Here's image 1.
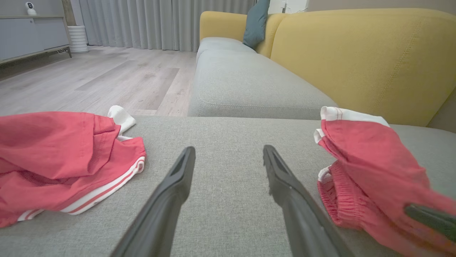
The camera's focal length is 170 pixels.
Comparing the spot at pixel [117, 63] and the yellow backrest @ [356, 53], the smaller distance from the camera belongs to the yellow backrest @ [356, 53].
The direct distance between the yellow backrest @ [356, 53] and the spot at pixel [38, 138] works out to 88.8 cm.
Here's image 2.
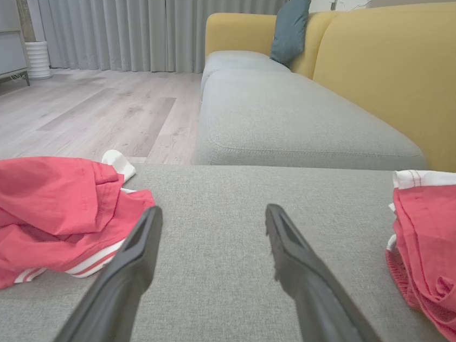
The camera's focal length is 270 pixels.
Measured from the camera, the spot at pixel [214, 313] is 20.0 cm away.
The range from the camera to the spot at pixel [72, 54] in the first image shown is 241.3 cm.
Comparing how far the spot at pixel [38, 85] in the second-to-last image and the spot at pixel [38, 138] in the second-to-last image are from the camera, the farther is the spot at pixel [38, 85] in the second-to-last image.
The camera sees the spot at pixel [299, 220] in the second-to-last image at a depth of 6.5 cm.
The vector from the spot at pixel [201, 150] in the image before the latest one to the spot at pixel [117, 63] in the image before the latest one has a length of 250.6 cm.
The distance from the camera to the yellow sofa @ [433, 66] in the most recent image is 72.2 cm.
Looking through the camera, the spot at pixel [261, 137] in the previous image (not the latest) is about 32.7 cm away.
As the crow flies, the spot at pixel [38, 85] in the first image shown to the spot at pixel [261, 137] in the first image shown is 204.3 cm.
